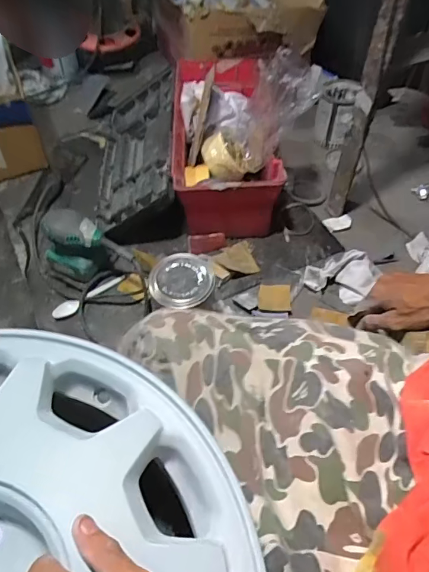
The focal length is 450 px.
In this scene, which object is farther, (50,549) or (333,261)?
(333,261)

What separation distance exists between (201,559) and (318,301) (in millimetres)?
584

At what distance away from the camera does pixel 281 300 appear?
0.832 metres

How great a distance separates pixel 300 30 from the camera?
43.78 inches

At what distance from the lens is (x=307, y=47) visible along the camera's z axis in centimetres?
118.5

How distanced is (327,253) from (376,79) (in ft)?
1.082

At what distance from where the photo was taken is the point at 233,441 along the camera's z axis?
0.423m

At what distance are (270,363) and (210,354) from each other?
0.197ft

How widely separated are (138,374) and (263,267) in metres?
0.528

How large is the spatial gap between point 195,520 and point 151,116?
867mm

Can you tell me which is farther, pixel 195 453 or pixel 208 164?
pixel 208 164

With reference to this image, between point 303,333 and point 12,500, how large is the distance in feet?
0.958

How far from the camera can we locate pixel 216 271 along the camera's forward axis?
2.830 feet

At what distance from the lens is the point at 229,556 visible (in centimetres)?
32.0

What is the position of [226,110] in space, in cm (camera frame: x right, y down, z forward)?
(2.5, -38.7, 98.0)

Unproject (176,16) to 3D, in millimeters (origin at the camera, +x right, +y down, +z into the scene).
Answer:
(-100, -707, 1169)

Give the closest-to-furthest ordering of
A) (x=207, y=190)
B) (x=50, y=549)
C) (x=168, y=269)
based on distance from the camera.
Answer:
(x=50, y=549) < (x=168, y=269) < (x=207, y=190)

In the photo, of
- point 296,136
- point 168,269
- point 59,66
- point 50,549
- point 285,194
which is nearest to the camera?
point 50,549

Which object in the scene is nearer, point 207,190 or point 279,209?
point 207,190

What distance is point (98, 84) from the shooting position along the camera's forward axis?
1.296 m

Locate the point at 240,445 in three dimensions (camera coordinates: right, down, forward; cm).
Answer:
(2.5, 15.1, 42.0)

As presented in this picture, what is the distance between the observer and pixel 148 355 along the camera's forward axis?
1.520 ft

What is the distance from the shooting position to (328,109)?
1059 millimetres
